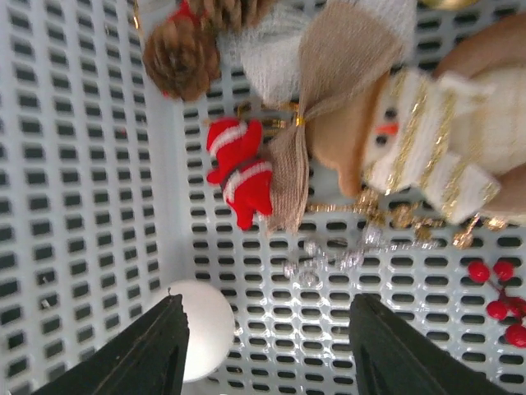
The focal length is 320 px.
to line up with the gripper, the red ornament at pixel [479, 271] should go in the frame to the left.
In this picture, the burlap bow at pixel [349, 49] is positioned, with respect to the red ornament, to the left.
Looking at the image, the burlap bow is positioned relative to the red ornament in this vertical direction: up.
